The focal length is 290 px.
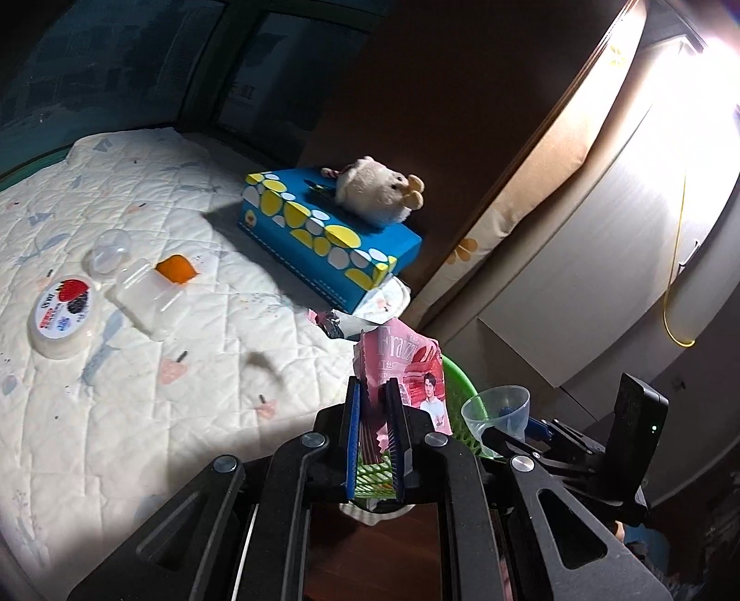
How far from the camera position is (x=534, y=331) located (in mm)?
678

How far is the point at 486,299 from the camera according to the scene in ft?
2.39

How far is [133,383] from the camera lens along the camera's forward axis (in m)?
0.17

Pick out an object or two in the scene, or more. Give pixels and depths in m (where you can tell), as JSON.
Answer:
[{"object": "yogurt tub", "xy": [60, 315]}, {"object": "green basket", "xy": [463, 393], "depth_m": 0.515}, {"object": "quilted mattress", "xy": [139, 370], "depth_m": 0.184}, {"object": "pink snack wrapper", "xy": [407, 370], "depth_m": 0.142}, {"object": "orange peel", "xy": [175, 268], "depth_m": 0.249}]

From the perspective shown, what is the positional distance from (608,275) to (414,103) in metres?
0.60

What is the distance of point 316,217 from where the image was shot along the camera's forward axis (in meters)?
0.31

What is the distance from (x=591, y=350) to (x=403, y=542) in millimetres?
811

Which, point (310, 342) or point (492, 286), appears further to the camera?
point (492, 286)

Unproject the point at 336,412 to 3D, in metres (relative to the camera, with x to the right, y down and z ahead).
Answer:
(-0.011, 0.034, 0.095)

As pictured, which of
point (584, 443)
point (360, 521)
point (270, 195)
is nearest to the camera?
point (584, 443)

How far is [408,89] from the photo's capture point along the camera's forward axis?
326mm

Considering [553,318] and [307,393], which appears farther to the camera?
[553,318]

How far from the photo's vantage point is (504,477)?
64mm

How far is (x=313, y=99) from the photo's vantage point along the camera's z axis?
19.71 inches

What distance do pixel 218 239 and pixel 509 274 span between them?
2.150ft

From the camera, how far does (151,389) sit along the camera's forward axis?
181 millimetres

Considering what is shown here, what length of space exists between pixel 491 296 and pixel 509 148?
0.44m

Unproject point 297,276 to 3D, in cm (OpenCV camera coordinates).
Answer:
(-9.3, -4.9, 36.1)
